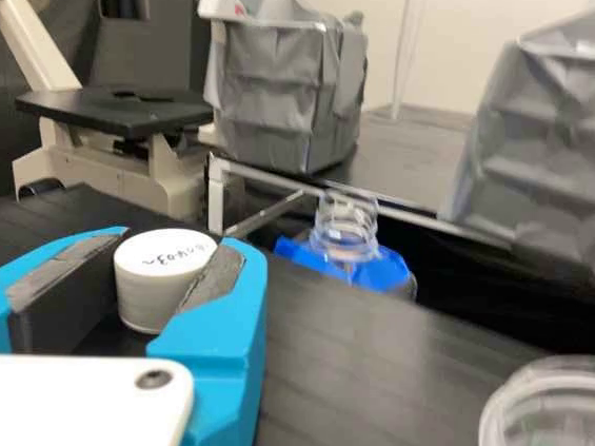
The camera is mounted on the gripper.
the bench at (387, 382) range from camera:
16.5 centimeters.
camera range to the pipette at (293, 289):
Not in the image.
